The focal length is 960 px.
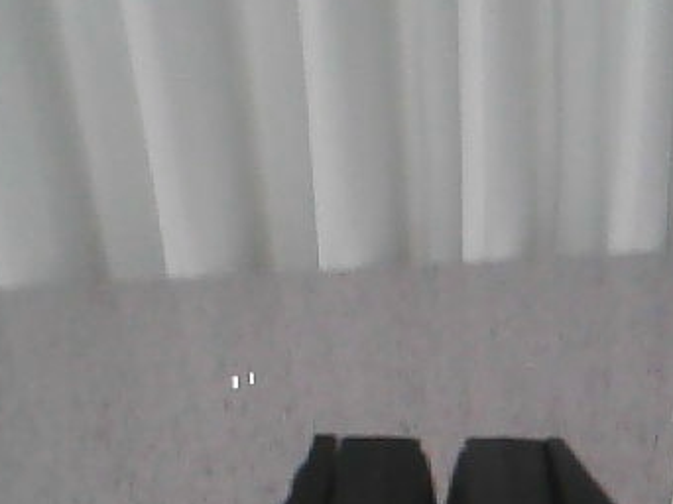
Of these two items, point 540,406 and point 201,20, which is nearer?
point 540,406

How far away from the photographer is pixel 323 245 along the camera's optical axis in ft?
2.787

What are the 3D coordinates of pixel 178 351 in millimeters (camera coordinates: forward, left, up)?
(746, 119, -75)

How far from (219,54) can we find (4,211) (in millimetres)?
229

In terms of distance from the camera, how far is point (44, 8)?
0.788 meters

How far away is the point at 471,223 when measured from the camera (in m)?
0.833

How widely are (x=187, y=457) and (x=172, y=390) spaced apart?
0.084 metres

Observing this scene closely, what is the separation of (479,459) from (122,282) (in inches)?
31.21

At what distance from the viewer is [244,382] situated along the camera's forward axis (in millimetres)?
693

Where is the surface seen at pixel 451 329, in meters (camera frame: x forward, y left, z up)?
(0.732, -0.088, -0.060)

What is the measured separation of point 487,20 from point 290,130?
0.610 ft

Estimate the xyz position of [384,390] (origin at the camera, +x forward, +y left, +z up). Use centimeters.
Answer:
(66.0, -3.3, -9.5)

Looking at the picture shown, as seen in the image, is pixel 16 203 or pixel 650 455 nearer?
pixel 650 455

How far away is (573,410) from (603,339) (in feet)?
0.316

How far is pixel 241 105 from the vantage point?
817mm

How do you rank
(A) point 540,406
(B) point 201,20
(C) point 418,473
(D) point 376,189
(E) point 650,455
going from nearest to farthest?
1. (C) point 418,473
2. (E) point 650,455
3. (A) point 540,406
4. (B) point 201,20
5. (D) point 376,189

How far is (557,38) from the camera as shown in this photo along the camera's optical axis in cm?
77.1

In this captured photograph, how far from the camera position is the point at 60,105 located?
0.826m

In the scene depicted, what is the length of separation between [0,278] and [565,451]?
2.731ft

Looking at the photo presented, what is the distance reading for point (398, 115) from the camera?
810 millimetres

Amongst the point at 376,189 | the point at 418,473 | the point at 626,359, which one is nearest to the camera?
the point at 418,473

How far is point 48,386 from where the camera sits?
71.7cm
